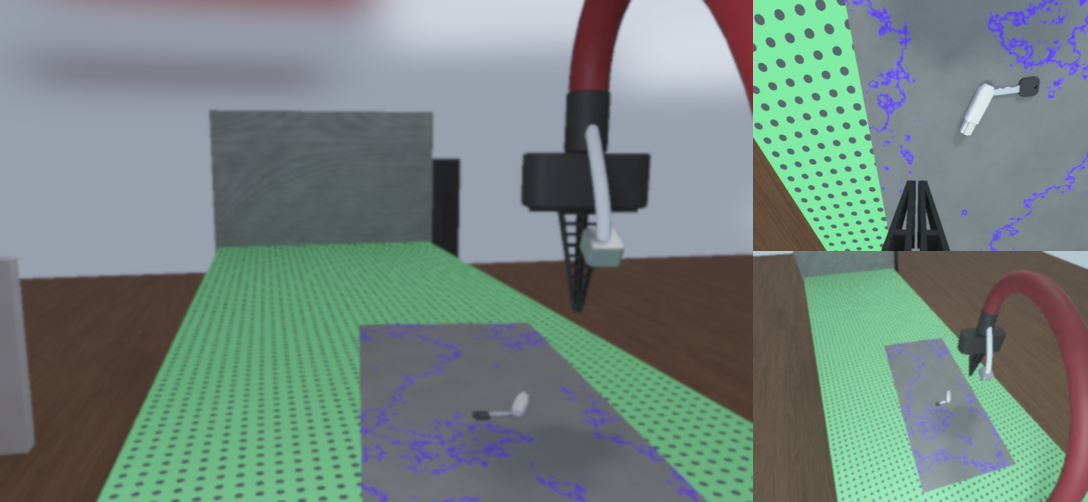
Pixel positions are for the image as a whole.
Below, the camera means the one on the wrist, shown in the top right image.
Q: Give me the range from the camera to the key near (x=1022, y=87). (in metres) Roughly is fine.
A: Its depth is about 0.20 m.
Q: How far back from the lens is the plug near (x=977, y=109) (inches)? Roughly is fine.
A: It's 8 in away.
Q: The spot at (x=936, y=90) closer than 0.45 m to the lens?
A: yes
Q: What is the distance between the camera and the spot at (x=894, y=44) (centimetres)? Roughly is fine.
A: Depth: 19 cm.
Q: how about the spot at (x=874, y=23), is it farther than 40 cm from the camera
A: no
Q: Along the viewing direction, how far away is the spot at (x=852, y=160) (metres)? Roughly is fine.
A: Roughly 0.24 m.
